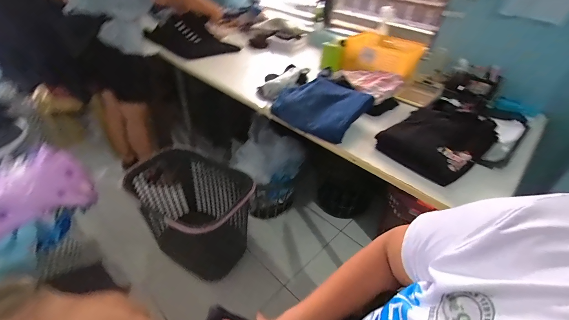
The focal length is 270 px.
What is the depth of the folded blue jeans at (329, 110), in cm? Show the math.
Edges: (271, 112), (374, 99)
Physical size ≈ 30.0 cm
Apparent size = √((374 − 271)² + (112 − 99)²) = 104 px
Depth = focal length × physical size ÷ apparent size = 270 × 30.0 ÷ 104 = 77.9 cm
